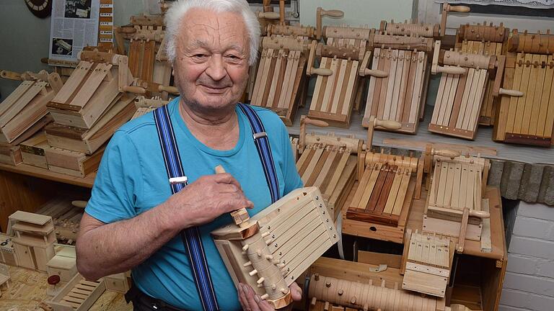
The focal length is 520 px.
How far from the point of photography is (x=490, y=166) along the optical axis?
328 cm

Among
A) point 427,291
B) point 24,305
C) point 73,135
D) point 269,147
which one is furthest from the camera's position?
point 73,135

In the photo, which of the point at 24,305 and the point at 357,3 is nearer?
the point at 24,305

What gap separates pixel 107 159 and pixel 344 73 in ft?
8.50

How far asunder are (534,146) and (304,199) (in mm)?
2237

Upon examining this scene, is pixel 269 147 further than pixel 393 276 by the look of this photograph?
No

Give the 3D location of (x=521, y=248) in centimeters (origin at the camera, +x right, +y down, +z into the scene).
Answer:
(166, 63, 352)

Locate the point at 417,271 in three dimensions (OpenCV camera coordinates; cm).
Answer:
(69, 57, 255)

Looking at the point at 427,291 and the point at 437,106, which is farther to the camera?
the point at 437,106

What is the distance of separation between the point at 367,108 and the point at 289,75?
2.27 ft

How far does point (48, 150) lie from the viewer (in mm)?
3854

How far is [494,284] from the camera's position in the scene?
299 cm

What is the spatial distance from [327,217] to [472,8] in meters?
2.77

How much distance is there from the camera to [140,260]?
1.76 meters

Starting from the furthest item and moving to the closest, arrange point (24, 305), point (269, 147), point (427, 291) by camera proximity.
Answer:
point (24, 305) > point (427, 291) > point (269, 147)

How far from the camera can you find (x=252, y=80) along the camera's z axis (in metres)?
4.36

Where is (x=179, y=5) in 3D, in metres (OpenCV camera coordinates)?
(-0.34, -0.53, 1.83)

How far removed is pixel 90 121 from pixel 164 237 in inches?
94.3

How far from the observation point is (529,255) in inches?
138

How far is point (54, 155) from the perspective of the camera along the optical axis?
383 cm

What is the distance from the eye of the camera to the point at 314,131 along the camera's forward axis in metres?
3.84

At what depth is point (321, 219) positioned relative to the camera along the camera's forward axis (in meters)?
2.20

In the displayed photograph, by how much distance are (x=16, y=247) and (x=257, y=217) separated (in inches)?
87.2
